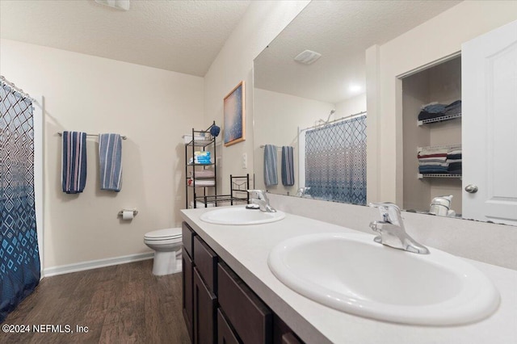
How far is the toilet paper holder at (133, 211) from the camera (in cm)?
252.7
